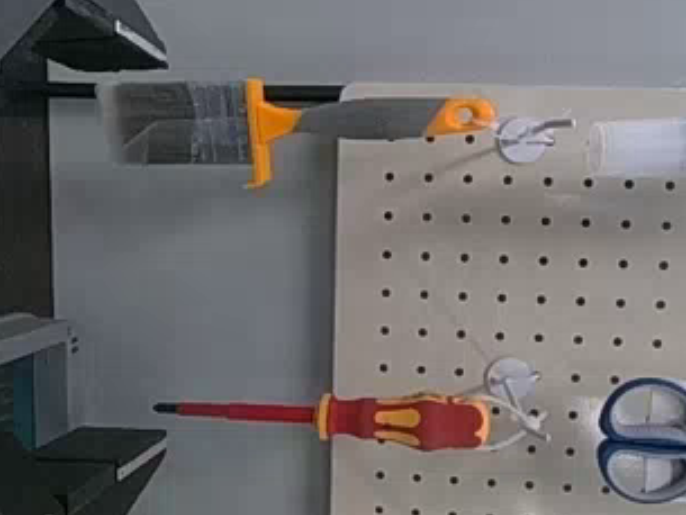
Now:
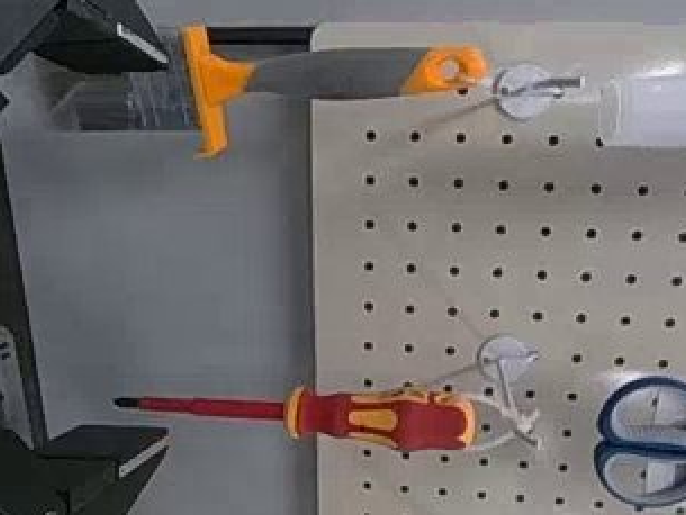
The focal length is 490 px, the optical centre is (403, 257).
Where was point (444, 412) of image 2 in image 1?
[462, 411]
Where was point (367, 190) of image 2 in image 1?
[386, 224]
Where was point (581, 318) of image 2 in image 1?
[578, 339]
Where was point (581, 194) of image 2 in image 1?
[573, 228]
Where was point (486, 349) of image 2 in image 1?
[493, 370]
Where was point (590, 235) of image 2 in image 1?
[582, 263]
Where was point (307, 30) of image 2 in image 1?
[337, 88]
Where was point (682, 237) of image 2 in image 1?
[662, 265]
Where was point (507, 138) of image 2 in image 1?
[507, 179]
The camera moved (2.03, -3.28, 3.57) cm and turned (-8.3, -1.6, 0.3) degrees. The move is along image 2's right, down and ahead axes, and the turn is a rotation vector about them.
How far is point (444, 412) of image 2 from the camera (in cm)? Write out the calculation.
Same point in image 1: (462, 411)
Lens distortion: small
Without the rotation = (462, 411) rotated by (8.3, 1.6, -0.3) degrees = (474, 336)
Parallax in y = 336 - 412 = -76 px
Pixels from centre = 336 - 257 = 79 px
Depth = (focal length * move down - pixels from centre * move ahead) / parallax = (490 * (-3.28) - 79 * 3.57) / (-76) = (-1607.2 - 282.03) / (-76) = -1889.23 / (-76) = 24.9 cm
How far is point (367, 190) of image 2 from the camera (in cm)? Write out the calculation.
Same point in image 1: (386, 224)
Lens distortion: small
Without the rotation = (386, 224) rotated by (8.3, 1.6, -0.3) degrees = (399, 152)
Parallax in y = 152 - 190 = -38 px
Pixels from centre = 152 - 257 = -105 px
Depth = (focal length * move down - pixels from centre * move ahead) / parallax = (490 * (-3.28) - (-105) * 3.57) / (-38) = (-1607.2 - (-374.85)) / (-38) = -1232.35 / (-38) = 32.4 cm
